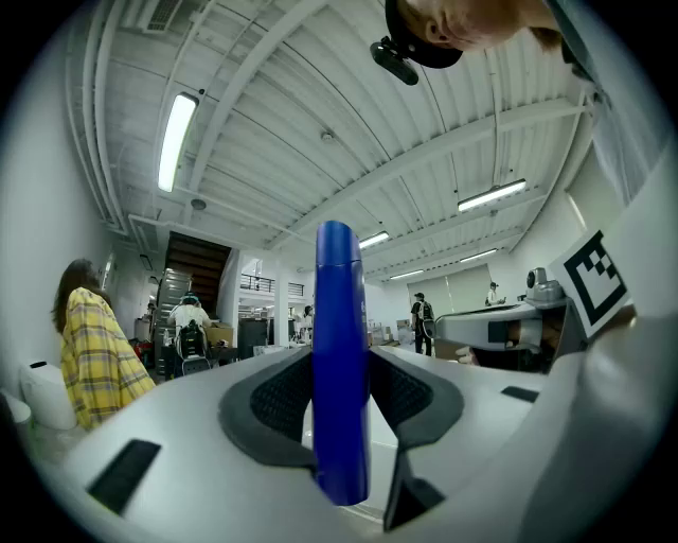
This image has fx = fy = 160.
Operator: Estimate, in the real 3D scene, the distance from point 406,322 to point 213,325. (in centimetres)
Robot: 556.0 centimetres
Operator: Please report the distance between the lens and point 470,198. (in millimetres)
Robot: 1790 millimetres
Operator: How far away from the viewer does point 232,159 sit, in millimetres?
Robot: 1395 millimetres
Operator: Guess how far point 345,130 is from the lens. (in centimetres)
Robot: 129.3 centimetres
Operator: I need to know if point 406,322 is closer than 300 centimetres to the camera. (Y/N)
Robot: N
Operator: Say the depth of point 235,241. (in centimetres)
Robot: 266.8 centimetres
